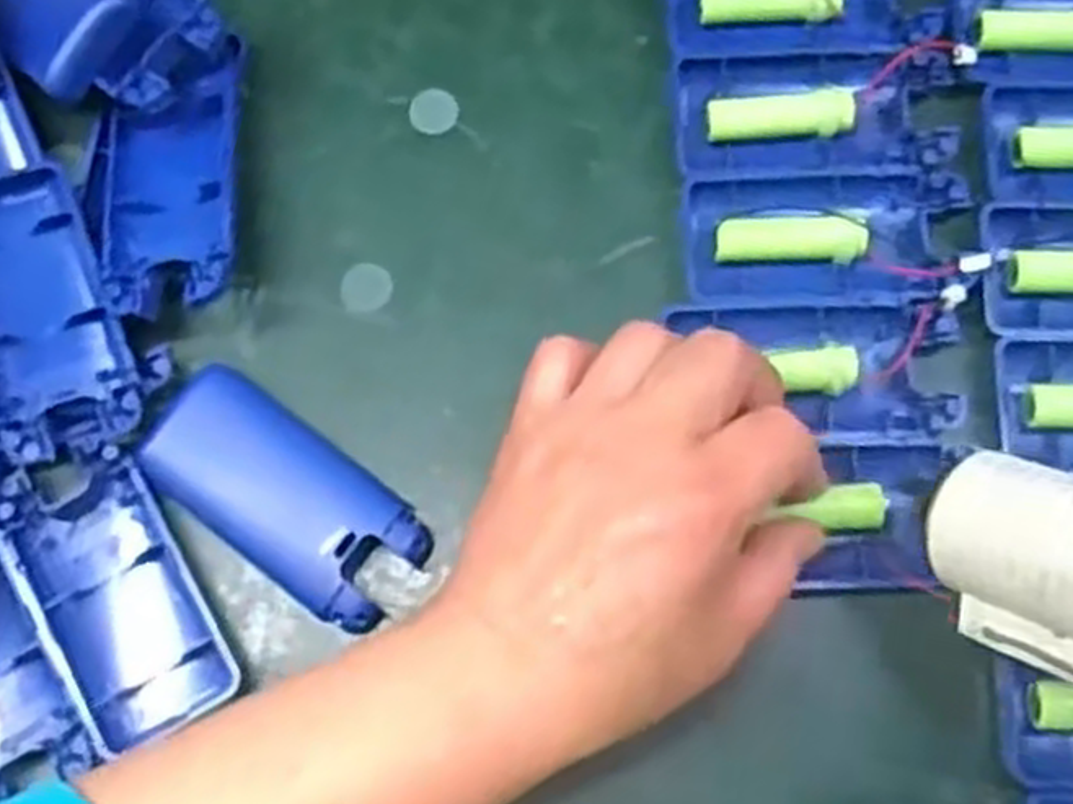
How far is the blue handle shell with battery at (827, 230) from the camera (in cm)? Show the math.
Endpoints: (684, 241), (932, 236)
Actual size ≈ 8.3 cm
Size in pixels = √((932 − 684)² + (241 − 236)²) = 248 px
Focal length ≈ 1230 px
Distance = focal length × actual size ÷ size in pixels = 1230 × 8.3 ÷ 248 = 41.2 cm
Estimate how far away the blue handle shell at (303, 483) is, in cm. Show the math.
Endpoints: (187, 380), (422, 568)
Actual size ≈ 9.5 cm
Size in pixels = √((422 − 187)² + (568 − 380)²) = 301 px
Distance = focal length × actual size ÷ size in pixels = 1230 × 9.5 ÷ 301 = 38.8 cm
